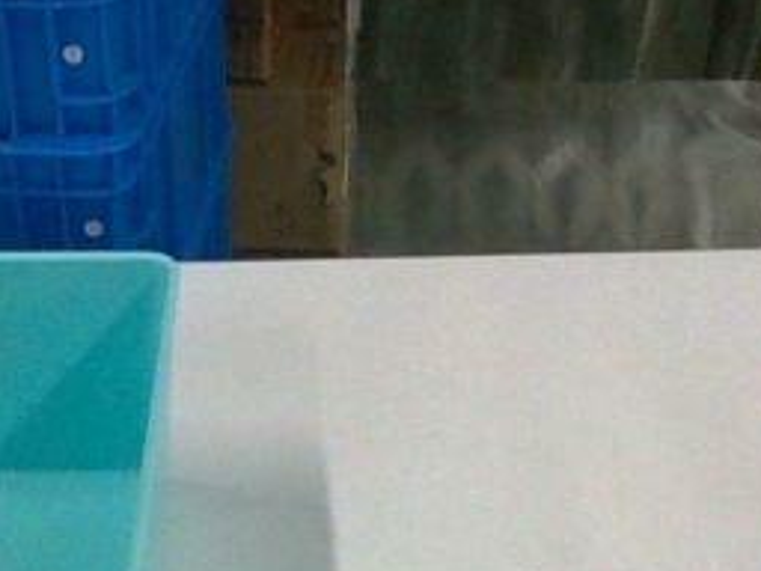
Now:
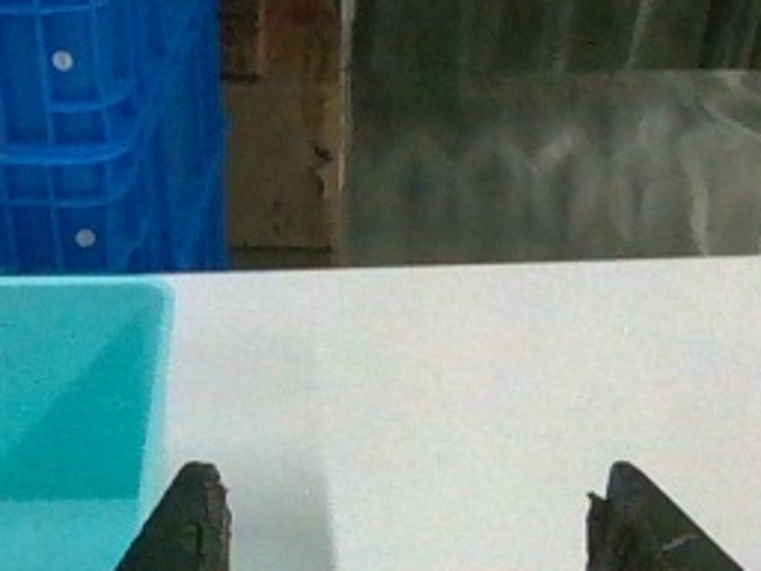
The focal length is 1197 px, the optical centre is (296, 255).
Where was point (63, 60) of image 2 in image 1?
[74, 54]
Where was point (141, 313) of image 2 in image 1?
[148, 288]
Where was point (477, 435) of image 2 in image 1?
[473, 416]
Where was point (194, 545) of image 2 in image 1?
on the gripper
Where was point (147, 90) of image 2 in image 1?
[155, 86]
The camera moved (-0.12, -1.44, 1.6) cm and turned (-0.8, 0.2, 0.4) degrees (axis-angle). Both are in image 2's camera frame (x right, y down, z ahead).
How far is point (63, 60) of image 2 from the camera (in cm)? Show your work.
In image 1: (74, 54)
Lens distortion: small
Without the rotation = (74, 54) rotated by (0.8, -0.2, -0.4) degrees = (68, 38)
Disparity in y = 38 − 60 = -22 px
Pixels from centre = 38 − 255 = -217 px
Depth = (focal length × move down − pixels from centre × move ahead) ÷ disparity = (1197 × (-1.44) − (-217) × 1.6) ÷ (-22) = (-1723.68 − (-347.2)) ÷ (-22) = -1376.48 ÷ (-22) = 62.6 cm
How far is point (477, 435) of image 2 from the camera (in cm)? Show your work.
In image 1: (473, 416)
Lens distortion: small
Without the rotation = (473, 416) rotated by (0.8, -0.2, -0.4) degrees = (469, 398)
Disparity in y = 398 − 435 = -37 px
Pixels from centre = 398 − 255 = 143 px
Depth = (focal length × move down − pixels from centre × move ahead) ÷ disparity = (1197 × (-1.44) − 143 × 1.6) ÷ (-37) = (-1723.68 − 228.8) ÷ (-37) = -1952.48 ÷ (-37) = 52.8 cm
